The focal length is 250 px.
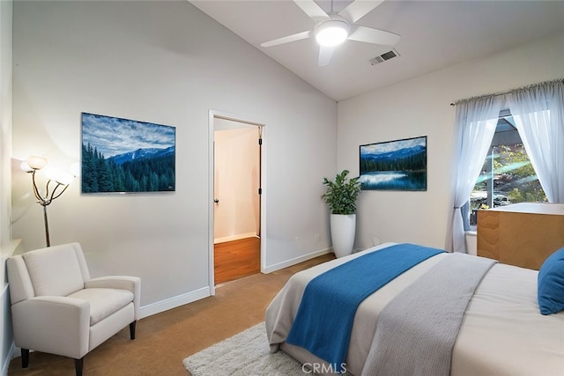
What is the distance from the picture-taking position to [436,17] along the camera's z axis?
8.38 ft

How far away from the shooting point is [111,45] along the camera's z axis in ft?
7.61

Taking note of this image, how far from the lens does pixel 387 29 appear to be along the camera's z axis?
9.27 ft

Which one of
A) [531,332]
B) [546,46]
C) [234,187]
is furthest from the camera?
[234,187]

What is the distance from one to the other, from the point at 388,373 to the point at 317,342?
1.53ft

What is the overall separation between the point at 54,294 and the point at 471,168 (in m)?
4.46

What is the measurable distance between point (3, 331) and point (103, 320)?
537 mm

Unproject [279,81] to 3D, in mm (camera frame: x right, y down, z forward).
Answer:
(-34, -1643, 3832)

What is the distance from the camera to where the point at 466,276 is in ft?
5.44

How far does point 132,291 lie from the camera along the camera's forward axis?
6.81ft

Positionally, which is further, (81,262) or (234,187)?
(234,187)

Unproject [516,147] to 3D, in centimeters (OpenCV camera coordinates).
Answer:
(287, -50, 304)

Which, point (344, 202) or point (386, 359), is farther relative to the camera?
point (344, 202)

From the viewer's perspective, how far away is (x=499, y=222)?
204cm

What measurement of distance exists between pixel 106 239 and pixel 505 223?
136 inches

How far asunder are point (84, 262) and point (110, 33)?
82.3 inches

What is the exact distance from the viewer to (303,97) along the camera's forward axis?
4188mm

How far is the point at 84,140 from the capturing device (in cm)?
218

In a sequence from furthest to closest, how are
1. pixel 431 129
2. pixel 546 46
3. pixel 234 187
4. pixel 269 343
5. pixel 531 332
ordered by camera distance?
pixel 234 187 > pixel 431 129 > pixel 546 46 > pixel 269 343 > pixel 531 332

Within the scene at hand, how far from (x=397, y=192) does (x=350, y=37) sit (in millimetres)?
2610

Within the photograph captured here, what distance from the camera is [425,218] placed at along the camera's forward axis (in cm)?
367

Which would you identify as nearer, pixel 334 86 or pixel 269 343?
pixel 269 343

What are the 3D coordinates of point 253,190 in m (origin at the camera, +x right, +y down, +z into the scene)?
(-0.64, 0.06, 5.57)
